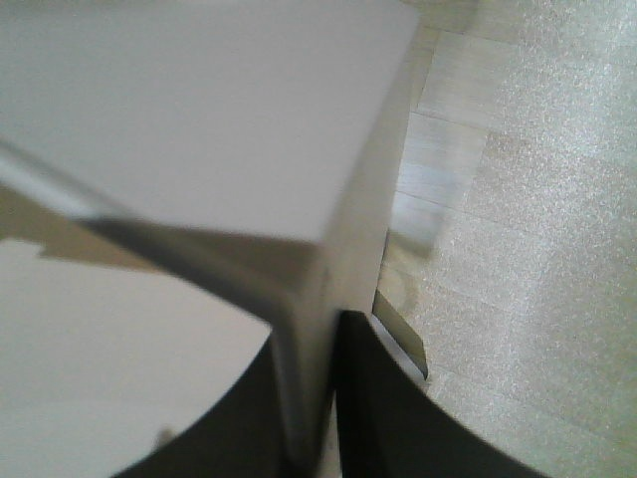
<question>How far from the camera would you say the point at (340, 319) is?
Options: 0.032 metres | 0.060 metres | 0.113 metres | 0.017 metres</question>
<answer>0.113 metres</answer>
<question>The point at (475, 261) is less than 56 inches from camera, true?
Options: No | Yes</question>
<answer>Yes</answer>
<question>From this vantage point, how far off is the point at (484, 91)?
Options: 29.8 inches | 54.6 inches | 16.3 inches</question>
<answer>29.8 inches</answer>
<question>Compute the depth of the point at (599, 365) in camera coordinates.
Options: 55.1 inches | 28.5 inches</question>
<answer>28.5 inches</answer>
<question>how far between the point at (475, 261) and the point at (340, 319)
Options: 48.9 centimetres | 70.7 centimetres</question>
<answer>70.7 centimetres</answer>
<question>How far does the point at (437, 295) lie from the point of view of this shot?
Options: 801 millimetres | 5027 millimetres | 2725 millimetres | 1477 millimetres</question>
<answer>801 millimetres</answer>
